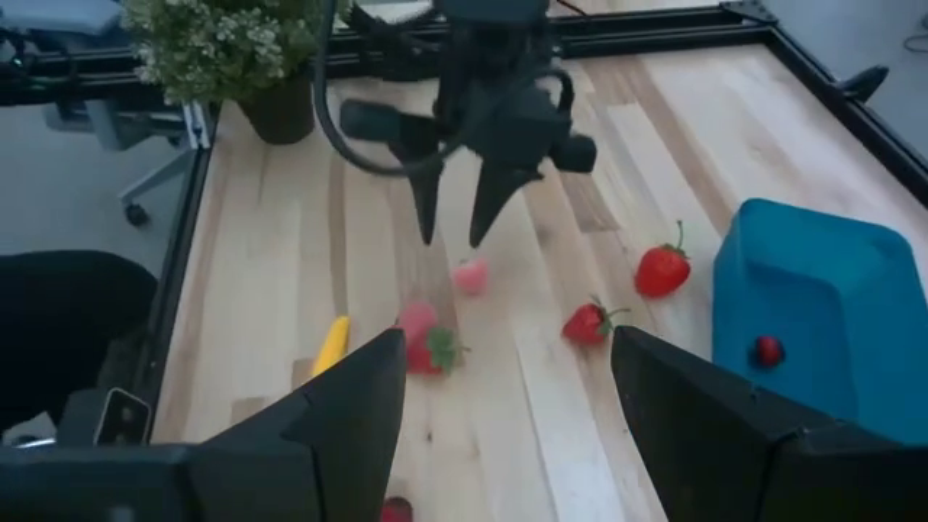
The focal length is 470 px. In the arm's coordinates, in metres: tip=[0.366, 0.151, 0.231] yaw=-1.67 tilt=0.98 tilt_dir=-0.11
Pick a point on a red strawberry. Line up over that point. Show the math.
Red strawberry: at (661, 274)
Spot straight below the gripper: (472, 508)
Gap right in the image ~ 0.159 m
Gap up in the image ~ 0.173 m
Image right, in the arm's axes = (cos(yaw), sin(yaw)) = (cos(-1.67), sin(-1.67)) = (-0.099, -0.995)
Image up, in the arm's axes = (-sin(yaw), cos(yaw)) = (0.995, -0.099)
Move = gap right * image right + gap up * image up = 0.159 * (-0.099, -0.995) + 0.173 * (0.995, -0.099) = (0.156, -0.175) m
Target = tip + move = (0.366, 0.151) + (0.156, -0.175) = (0.522, -0.024) m
Length of the move = sqrt(0.156**2 + (-0.175)**2) = 0.234 m
Already lined up (within 0.02 m)? 0.234 >= 0.02, so no
